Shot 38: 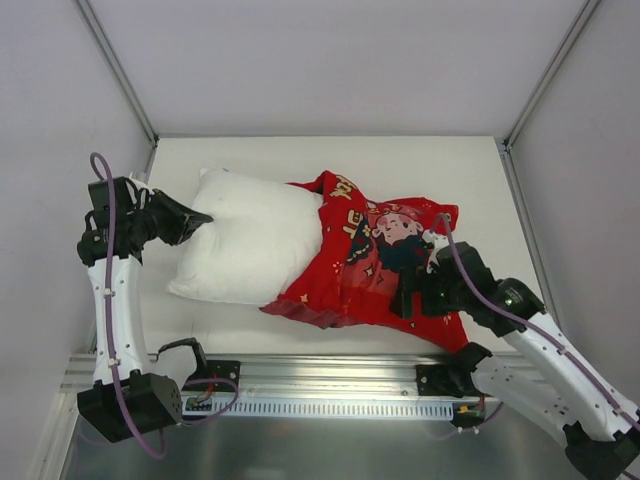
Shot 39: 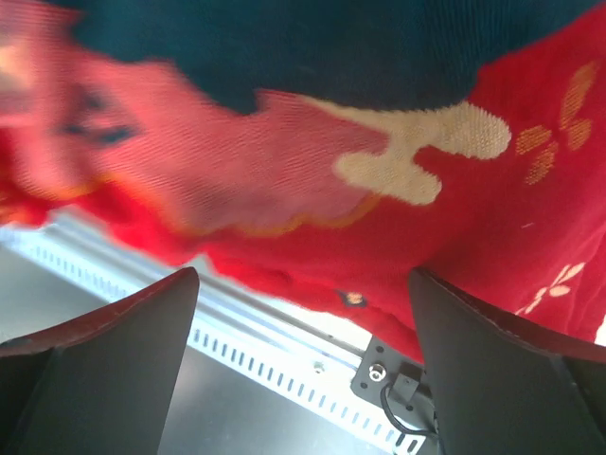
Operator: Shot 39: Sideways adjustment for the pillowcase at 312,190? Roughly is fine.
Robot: It's 4 millimeters right.
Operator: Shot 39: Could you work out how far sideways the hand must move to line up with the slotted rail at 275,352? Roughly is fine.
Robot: 26 millimeters left or so.
